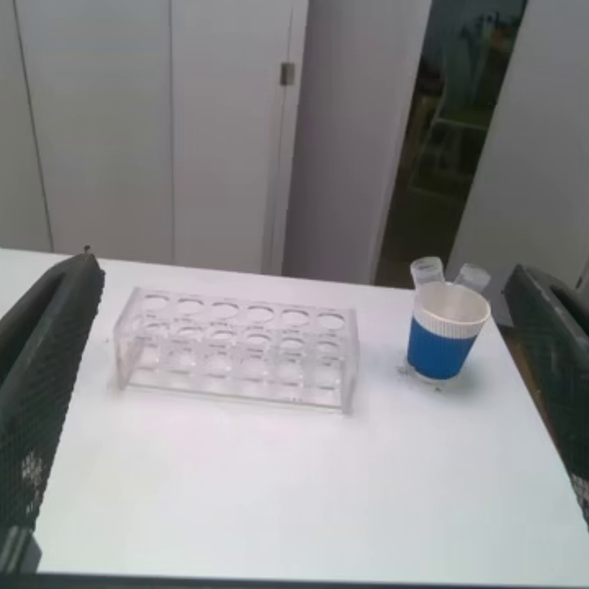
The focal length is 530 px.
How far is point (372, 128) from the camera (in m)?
1.255
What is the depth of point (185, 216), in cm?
152.4
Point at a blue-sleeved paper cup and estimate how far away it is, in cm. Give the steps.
Location: (450, 311)
Endpoints: (441, 378), (456, 285)
Span in pixels = sqrt((456 - 441)**2 + (378 - 285)**2) = 94 px
Real span ~ 10.2 cm
Distance = focal length * real span / span in pixels = 530 * 10.2 / 94 = 57.5 cm
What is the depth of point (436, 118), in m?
2.869
